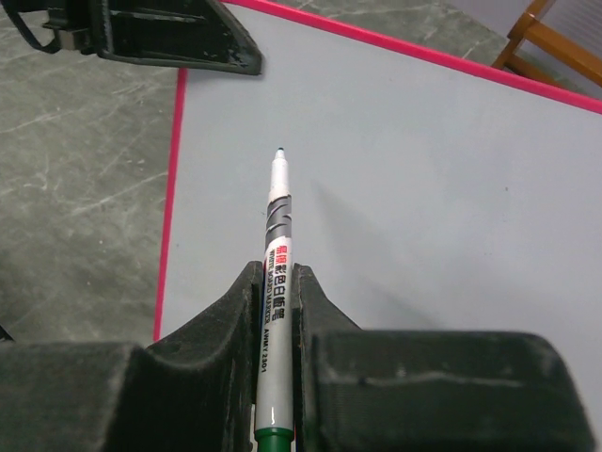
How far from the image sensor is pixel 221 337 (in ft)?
0.273

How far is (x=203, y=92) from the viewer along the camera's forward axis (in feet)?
0.796

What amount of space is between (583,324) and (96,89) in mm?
547

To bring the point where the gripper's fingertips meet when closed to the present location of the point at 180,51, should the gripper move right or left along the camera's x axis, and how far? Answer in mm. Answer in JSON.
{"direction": "left", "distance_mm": 60}

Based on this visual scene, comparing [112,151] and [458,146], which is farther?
[112,151]

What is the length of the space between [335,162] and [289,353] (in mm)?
155

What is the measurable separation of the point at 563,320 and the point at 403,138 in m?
0.159

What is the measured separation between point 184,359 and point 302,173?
197 mm

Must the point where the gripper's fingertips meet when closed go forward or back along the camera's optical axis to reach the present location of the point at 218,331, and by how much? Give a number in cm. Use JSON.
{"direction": "back", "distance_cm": 6.2}

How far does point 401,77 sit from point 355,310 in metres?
0.167

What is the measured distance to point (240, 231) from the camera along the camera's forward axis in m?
0.289

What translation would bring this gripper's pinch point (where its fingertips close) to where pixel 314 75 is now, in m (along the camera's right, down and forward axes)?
(0.014, -0.101, 0.076)

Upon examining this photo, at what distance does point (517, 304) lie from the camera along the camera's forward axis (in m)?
0.267

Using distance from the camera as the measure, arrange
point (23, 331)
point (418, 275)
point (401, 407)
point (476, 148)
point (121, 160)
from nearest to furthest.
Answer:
point (401, 407) → point (476, 148) → point (418, 275) → point (23, 331) → point (121, 160)

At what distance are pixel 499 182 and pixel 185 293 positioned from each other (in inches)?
9.48

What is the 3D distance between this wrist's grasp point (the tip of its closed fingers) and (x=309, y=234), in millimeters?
131

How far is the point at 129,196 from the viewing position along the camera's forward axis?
45.0 centimetres

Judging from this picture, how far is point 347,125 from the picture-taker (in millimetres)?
236

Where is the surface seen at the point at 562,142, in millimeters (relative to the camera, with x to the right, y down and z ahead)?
(139, -44, 216)

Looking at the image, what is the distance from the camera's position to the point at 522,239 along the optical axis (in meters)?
0.245

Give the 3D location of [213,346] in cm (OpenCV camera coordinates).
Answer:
(-1.7, 2.3, 7.8)

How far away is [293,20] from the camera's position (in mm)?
213

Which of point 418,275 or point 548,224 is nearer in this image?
point 548,224

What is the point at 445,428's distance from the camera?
1.20 inches

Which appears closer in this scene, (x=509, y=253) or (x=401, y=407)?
(x=401, y=407)

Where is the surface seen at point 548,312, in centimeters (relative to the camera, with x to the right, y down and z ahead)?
(16.0, 5.5, 26.2)

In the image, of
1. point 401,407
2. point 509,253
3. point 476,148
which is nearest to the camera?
point 401,407
